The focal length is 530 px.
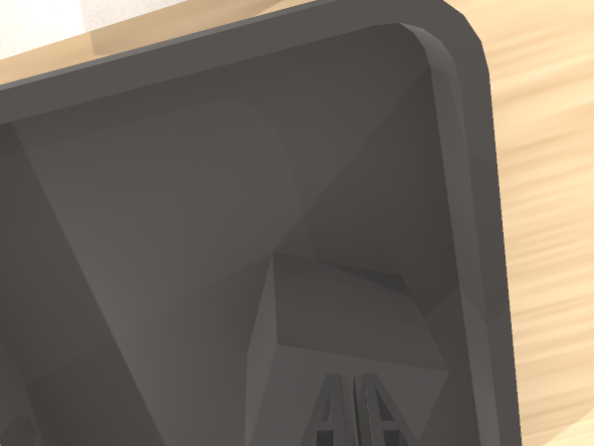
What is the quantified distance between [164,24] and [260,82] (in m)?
0.031

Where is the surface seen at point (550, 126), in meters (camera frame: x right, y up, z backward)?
(0.080, 0.031, -0.169)

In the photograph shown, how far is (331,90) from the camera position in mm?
157

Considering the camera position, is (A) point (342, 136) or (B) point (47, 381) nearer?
(A) point (342, 136)

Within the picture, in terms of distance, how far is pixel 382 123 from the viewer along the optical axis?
6.38 inches

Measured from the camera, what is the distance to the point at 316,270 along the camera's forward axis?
173 millimetres

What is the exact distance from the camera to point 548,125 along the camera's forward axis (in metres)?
0.169

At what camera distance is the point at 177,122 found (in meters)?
0.158

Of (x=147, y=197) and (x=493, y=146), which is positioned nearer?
(x=493, y=146)

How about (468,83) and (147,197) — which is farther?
(147,197)

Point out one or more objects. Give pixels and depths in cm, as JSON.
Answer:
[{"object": "tray", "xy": [197, 216], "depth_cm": 17.1}]

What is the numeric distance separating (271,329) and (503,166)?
0.304 feet

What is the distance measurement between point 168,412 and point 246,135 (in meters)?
0.113

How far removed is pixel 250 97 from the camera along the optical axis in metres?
0.156

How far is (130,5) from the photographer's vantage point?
0.148 m

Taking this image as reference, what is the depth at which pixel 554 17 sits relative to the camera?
6.13 inches

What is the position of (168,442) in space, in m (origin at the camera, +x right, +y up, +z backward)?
(-0.051, -0.086, -0.209)
